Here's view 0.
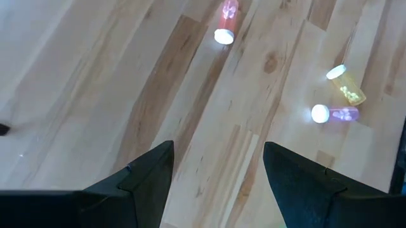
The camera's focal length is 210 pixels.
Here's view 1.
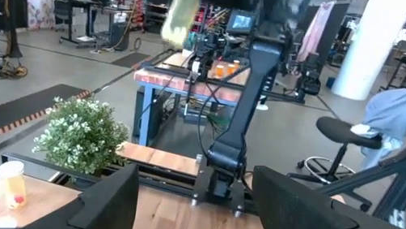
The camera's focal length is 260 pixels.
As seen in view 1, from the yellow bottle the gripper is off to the right.
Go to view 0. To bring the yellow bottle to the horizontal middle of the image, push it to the left.
